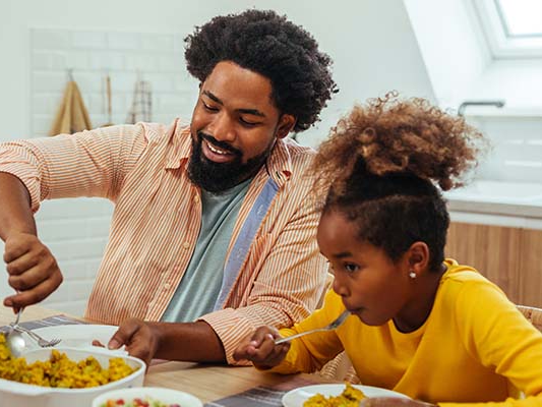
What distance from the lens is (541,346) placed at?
1.27m

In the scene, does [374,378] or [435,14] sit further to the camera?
[435,14]

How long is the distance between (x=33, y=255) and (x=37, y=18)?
194cm

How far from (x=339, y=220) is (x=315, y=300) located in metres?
0.44

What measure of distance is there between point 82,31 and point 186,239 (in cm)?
163

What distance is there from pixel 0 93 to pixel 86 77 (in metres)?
0.34

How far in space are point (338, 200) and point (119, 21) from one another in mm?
2198

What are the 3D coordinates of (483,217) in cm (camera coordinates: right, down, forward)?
(74, 5, 313)

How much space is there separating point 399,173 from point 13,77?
207 cm

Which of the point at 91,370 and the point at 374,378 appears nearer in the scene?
the point at 91,370

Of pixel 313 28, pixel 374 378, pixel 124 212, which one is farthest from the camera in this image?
pixel 313 28

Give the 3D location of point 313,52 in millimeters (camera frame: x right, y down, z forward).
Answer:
(96, -338, 2024)

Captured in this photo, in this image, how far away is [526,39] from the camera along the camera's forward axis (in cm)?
387

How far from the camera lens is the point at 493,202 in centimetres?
307

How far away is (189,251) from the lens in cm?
191

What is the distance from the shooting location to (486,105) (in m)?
3.76

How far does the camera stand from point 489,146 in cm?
145

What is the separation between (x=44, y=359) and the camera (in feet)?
4.38

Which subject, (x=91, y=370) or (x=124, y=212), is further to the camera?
(x=124, y=212)

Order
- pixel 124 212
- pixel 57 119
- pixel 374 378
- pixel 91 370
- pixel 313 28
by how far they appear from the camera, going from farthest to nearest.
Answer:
pixel 313 28 → pixel 57 119 → pixel 124 212 → pixel 374 378 → pixel 91 370

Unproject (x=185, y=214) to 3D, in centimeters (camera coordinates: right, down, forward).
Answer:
(-18, 2, 194)

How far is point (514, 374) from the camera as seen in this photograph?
1271mm

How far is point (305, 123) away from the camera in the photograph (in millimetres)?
2047
